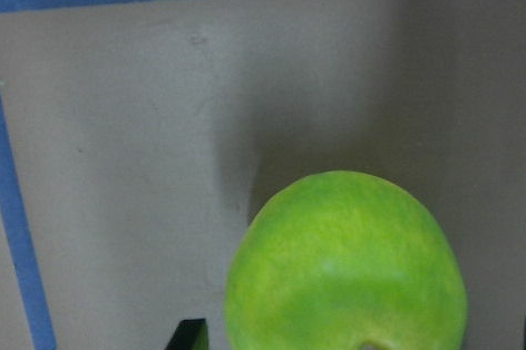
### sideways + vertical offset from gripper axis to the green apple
I'd say 0.6cm to the left and 1.7cm up.

